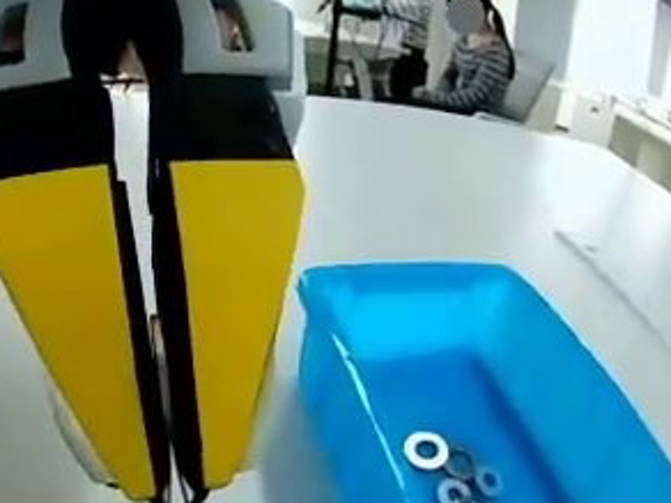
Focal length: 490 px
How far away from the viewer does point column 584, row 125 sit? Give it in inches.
Point column 584, row 125 sits about 111.3 inches away.
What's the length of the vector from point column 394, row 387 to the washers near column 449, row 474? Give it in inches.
They're about 2.1 inches apart.
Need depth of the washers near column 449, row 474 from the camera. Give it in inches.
Looks like 7.2 inches.
